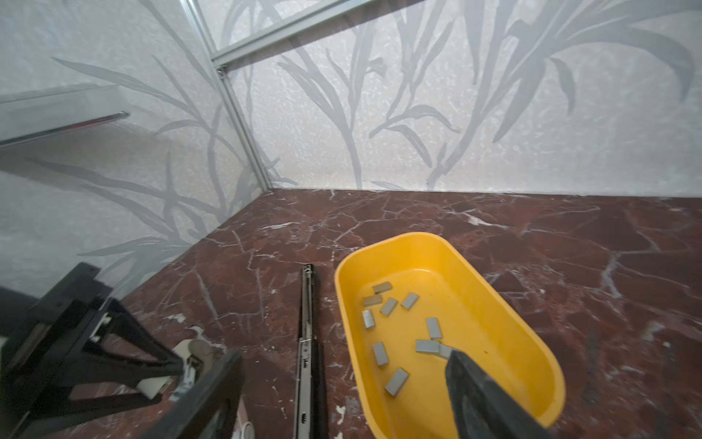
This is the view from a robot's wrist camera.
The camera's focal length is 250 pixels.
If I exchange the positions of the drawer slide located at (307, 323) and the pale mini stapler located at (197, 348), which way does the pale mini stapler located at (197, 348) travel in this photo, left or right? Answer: Right.
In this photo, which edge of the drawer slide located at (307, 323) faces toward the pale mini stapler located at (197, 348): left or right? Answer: Left.
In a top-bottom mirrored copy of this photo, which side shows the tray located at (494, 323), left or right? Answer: Right.
